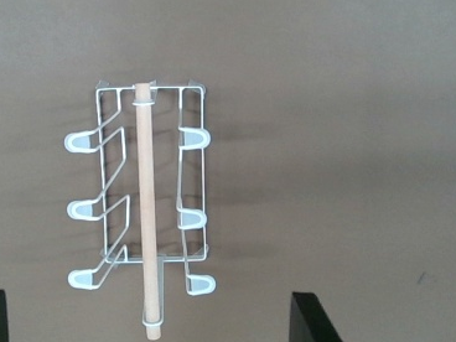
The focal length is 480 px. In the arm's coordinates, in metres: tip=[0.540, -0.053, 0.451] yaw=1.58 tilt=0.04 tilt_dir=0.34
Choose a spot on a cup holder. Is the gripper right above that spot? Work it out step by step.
Cup holder: at (143, 207)
Going straight down, the gripper lands at: (166, 143)
Error right in the picture ≈ -0.020 m
Error up in the picture ≈ -0.037 m
Picture right, in the arm's axes = (cos(yaw), sin(yaw)) = (cos(1.58), sin(1.58)) = (-0.009, 1.000)
Picture up, in the arm's axes = (-sin(yaw), cos(yaw)) = (-1.000, -0.009)
Move = error right × picture right + error up × picture up = -0.020 × (-0.009, 1.000) + (-0.037) × (-1.000, -0.009) = (0.037, -0.020) m
New position = tip + move = (0.540, -0.053) + (0.037, -0.020) = (0.577, -0.073) m
Distance to move = √(0.037² + (-0.020)²) = 0.042 m
Lined up (within 0.02 m)? 0.042 ≥ 0.02, so no
